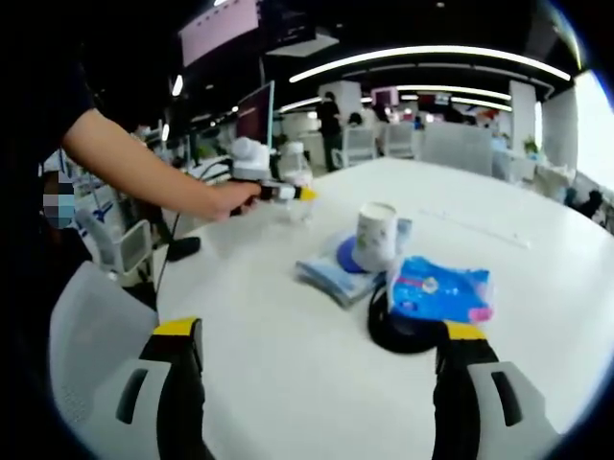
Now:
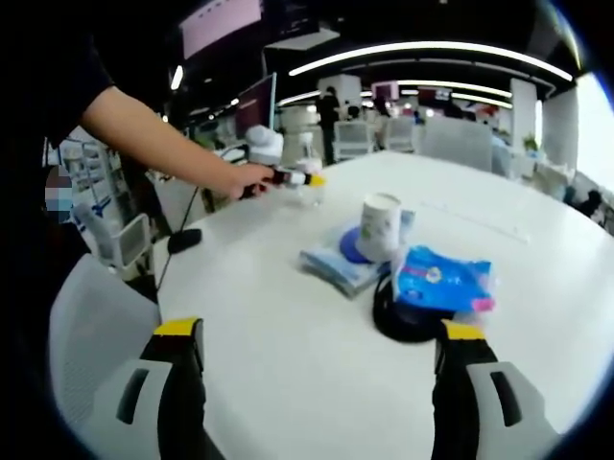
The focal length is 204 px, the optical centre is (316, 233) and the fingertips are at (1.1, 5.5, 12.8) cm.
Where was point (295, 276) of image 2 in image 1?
[291, 286]
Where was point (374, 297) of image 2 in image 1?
[369, 308]
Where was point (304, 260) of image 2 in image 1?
[300, 270]
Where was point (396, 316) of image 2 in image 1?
[392, 328]
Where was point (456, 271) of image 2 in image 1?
[453, 281]
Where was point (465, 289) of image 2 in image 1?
[462, 299]
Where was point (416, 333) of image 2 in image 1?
[412, 344]
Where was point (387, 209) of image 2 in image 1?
[383, 219]
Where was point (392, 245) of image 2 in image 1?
[389, 255]
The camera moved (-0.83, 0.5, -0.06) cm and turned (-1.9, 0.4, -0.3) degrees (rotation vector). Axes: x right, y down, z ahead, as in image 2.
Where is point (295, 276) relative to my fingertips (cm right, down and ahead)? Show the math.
Same point in image 1: (291, 286)
Lens distortion: small
Corrected for the turn = (291, 286) rotated by (1.9, -0.4, 0.3) degrees = (290, 279)
Shift in x = 290 - 295 = -5 px, too small to triangulate
Estimated depth ≈ 29.5 cm
Right of the camera ≈ -3.1 cm
Down from the camera ≈ 6.4 cm
From the fingertips = (right, down, depth) - fingertips = (-3.1, 6.4, 29.5) - (1.1, 5.5, 12.8) = (-4.2, 0.9, 16.7) cm
Would the fingertips close on that exact spot? no
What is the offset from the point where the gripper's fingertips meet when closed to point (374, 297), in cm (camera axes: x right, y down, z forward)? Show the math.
Same point in image 1: (369, 308)
Lens distortion: small
Corrected for the turn = (369, 308) rotated by (1.9, -0.4, 0.3) degrees = (367, 301)
Shift in x = 367 - 374 = -7 px, too small to triangulate
Estimated depth ≈ 23.9 cm
Right of the camera ≈ 7.3 cm
Down from the camera ≈ 8.1 cm
From the fingertips = (right, down, depth) - fingertips = (7.3, 8.1, 23.9) - (1.1, 5.5, 12.8) = (6.2, 2.6, 11.1) cm
Would the fingertips close on that exact spot? no
